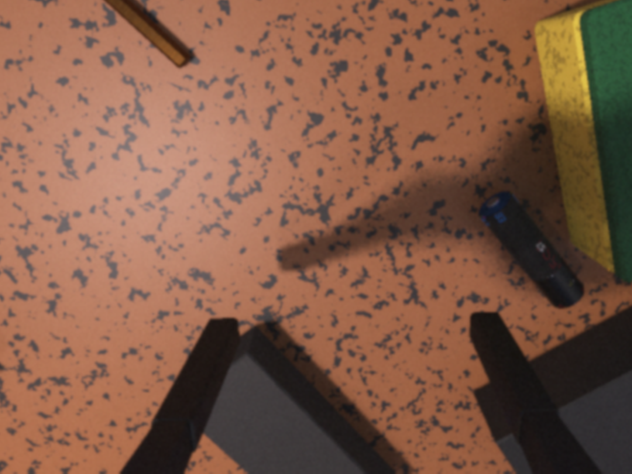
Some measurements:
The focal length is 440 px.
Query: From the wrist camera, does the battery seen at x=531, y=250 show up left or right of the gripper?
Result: right
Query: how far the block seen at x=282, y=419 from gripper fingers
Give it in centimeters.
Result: 6.2 centimeters
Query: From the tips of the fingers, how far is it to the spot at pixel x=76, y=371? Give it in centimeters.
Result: 12.3 centimeters
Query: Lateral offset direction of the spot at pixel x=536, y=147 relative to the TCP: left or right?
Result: right
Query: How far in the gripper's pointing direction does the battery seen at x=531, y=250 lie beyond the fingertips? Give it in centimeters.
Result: 2.9 centimeters
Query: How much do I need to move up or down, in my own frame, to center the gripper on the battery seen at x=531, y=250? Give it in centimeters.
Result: up 1.2 centimeters
